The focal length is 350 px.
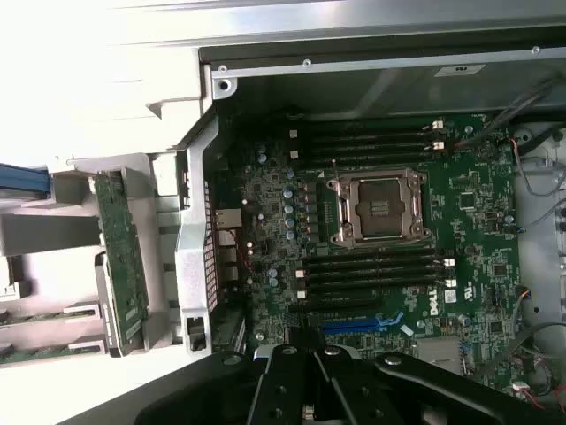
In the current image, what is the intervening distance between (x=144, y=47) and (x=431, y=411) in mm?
221

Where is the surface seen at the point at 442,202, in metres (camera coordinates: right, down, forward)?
(0.165, -0.015, 0.355)

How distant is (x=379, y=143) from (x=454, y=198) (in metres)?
0.10

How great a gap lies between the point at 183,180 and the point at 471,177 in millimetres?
291

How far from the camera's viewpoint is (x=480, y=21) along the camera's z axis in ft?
0.67

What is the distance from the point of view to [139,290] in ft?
1.10

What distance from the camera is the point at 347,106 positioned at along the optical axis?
1.069 ft

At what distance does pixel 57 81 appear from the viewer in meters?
0.37

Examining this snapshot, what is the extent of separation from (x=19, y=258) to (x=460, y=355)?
1.519 ft

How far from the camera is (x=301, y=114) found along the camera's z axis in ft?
1.09

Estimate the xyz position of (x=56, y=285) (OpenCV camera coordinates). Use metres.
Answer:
(-0.235, 0.071, 0.359)

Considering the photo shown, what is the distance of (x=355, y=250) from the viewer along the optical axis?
35.4 cm

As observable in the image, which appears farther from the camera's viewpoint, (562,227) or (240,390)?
(562,227)

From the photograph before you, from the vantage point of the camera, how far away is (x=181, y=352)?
36.7 centimetres

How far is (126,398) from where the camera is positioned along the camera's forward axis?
0.08m

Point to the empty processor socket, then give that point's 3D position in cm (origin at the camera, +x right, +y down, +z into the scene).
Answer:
(379,206), at (9.9, -1.0, 35.1)

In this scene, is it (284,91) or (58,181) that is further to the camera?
(58,181)

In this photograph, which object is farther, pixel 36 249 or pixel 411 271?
pixel 411 271
